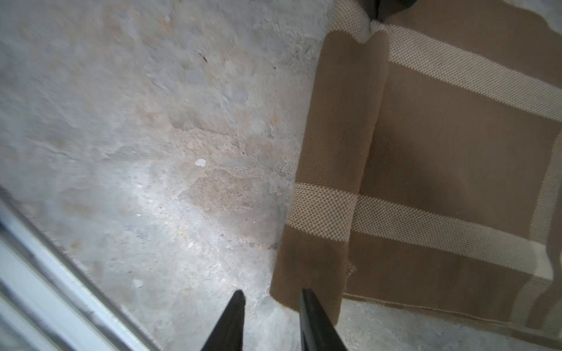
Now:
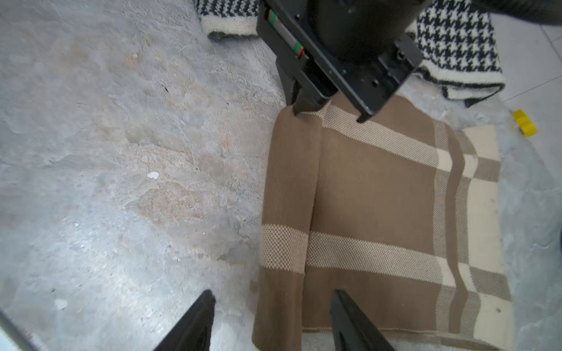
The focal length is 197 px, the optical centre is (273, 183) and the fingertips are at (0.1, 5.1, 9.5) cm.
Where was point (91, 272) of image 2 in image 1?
[157, 257]
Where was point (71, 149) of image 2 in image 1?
[122, 140]
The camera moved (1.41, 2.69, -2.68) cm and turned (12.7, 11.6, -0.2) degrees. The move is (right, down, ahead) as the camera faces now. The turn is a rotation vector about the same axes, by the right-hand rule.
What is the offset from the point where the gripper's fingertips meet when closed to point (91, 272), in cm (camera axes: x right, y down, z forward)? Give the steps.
Match in image 1: (157, 257)
Lens distortion: small
Without the rotation = (157, 257) rotated by (-12.7, -11.6, 0.2) degrees = (72, 331)
Shift in y = 331 - 272 = 59 px
Pixels from centre = 331 - 183 = 148 px
Depth = (focal length * move down - pixels from centre * move ahead) / shift = (197 * 2.69 - 148 * (-2.68)) / 59 = (529.93 - (-396.64)) / 59 = 926.57 / 59 = 15.7 cm
Right of the camera ~ -14.5 cm
Down from the camera ~ 6.6 cm
Offset = (right, down, depth) - fingertips = (-14.5, 6.6, 15.7) - (0.1, 5.1, 9.5) = (-14.6, 1.5, 6.2) cm
Between the fingers? no
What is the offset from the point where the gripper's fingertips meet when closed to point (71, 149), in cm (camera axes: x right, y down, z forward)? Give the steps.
Match in image 1: (122, 140)
Lens distortion: small
Without the rotation = (122, 140) rotated by (-12.7, -11.6, 0.2) degrees = (52, 180)
Shift in y = 180 - 149 = 31 px
Pixels from centre = 180 - 183 = -3 px
Depth = (focal length * move down - pixels from centre * move ahead) / shift = (197 * 2.69 - (-3) * (-2.68)) / 31 = (529.93 - 8.04) / 31 = 521.89 / 31 = 16.8 cm
Right of the camera = (x - centre x) * depth / focal length = (71 - 273) * 16.8 / 197 = -17.2 cm
Down from the camera = (y - centre y) * depth / focal length = (149 - 183) * 16.8 / 197 = -2.9 cm
Offset = (right, down, depth) - fingertips = (-17.2, -2.9, 16.8) - (0.1, 5.1, 9.5) = (-17.3, -8.0, 7.3) cm
Between the fingers? no
